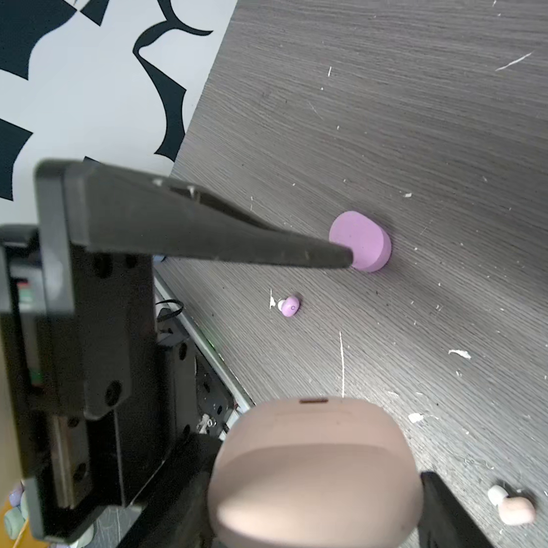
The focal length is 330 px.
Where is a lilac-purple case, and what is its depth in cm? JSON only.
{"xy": [362, 241], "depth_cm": 28.9}
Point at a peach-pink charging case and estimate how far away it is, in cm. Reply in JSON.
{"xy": [313, 472], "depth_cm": 8.6}
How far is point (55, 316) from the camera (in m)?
0.093
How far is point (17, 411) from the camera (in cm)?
10.0
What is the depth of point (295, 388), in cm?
34.3
